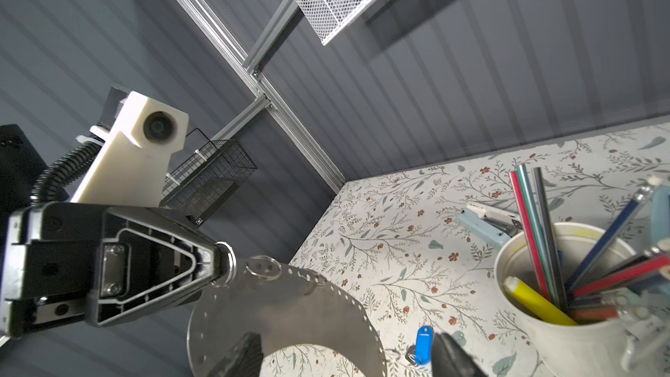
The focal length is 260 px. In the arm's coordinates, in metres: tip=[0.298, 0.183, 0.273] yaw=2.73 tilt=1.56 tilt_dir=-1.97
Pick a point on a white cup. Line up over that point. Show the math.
White cup: at (574, 342)
Spot straight below the gripper: below the image
Offset right in the image: about 0.084 m
Offset up in the image: about 0.062 m
Image right, in the arm's axes = (cos(yaw), sin(yaw)) = (cos(2.73), sin(2.73)) = (-0.916, 0.400)
Image up, in the arm's axes = (-sin(yaw), cos(yaw)) = (-0.400, -0.916)
Move = offset right * image right + offset up * image up = 0.084 * (-0.916, 0.400) + 0.062 * (-0.400, -0.916) = (-0.102, -0.023) m
Goal = tip + move = (0.298, 0.183) + (-0.102, -0.023) = (0.196, 0.160) m
Length of the move = sqrt((-0.102)^2 + (-0.023)^2) = 0.105 m
Lined up before the move (within 0.02 m)? 0.105 >= 0.02, so no
